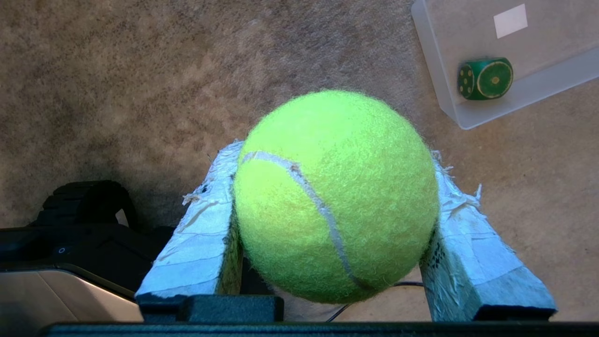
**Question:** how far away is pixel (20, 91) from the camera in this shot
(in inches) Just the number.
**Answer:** 17.6

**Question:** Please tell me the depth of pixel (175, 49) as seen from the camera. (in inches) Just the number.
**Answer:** 16.7

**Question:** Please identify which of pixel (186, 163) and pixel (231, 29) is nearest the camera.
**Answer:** pixel (231, 29)

